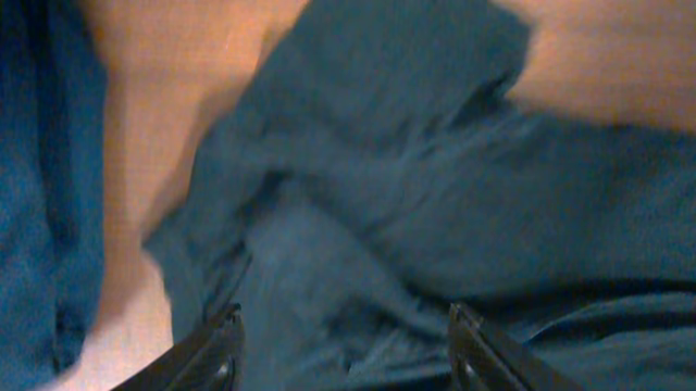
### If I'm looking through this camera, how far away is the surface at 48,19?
The z-distance from the camera to the surface at 48,19 is 18.2 centimeters.

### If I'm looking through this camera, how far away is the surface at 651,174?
The z-distance from the camera to the surface at 651,174 is 25.1 centimeters.

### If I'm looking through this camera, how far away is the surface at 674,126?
The z-distance from the camera to the surface at 674,126 is 25.2 centimeters.

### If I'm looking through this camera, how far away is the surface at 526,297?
The z-distance from the camera to the surface at 526,297 is 24.4 centimeters.

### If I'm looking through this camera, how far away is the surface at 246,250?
The z-distance from the camera to the surface at 246,250 is 21.8 centimeters.

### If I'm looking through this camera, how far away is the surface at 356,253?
The z-distance from the camera to the surface at 356,253 is 22.7 centimeters.

